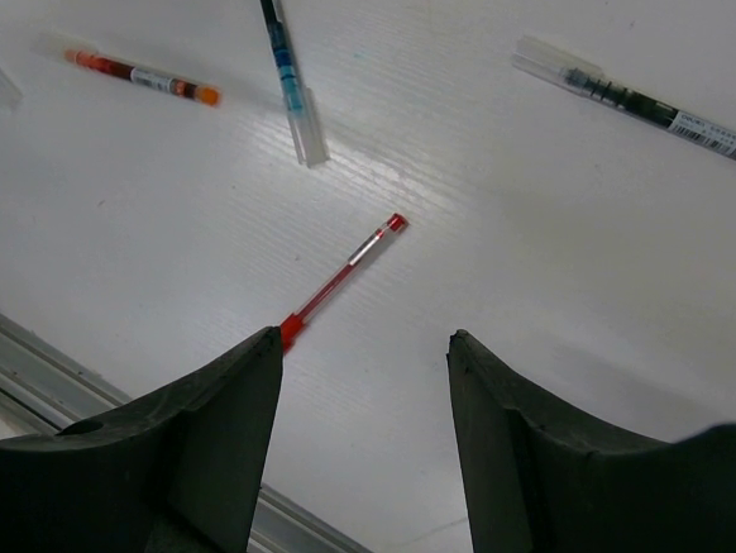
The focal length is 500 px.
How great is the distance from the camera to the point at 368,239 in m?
0.277

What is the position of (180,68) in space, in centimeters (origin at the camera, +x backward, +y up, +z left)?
(-30.9, 12.9, 11.6)

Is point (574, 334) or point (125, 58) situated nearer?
point (574, 334)

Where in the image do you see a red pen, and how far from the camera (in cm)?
(340, 277), 28.2 cm

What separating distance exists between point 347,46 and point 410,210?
100mm

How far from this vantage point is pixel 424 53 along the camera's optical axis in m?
0.265

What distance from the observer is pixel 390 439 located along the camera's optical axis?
11.14 inches

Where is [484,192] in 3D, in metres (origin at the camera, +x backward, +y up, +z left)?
(-0.260, 0.044, -0.062)

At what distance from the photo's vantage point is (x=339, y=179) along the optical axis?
0.283 metres

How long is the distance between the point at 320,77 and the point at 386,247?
104 mm

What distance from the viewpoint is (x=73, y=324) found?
13.57 inches

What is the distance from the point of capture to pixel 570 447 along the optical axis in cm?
6.2

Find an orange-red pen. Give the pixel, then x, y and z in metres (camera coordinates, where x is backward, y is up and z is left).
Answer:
[138, 75], at (-0.310, 0.125, 0.143)

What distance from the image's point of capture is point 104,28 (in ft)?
1.061

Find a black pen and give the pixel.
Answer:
[656, 105]

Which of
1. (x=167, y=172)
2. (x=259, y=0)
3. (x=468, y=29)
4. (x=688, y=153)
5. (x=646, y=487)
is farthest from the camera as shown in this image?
(x=167, y=172)

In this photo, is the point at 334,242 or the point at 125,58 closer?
the point at 334,242

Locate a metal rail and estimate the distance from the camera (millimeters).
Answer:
[43, 356], 355 millimeters

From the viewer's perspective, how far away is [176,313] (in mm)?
320

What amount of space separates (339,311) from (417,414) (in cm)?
7.3

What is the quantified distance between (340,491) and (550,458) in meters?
0.262

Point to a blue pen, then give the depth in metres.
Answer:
[287, 77], 0.282 metres
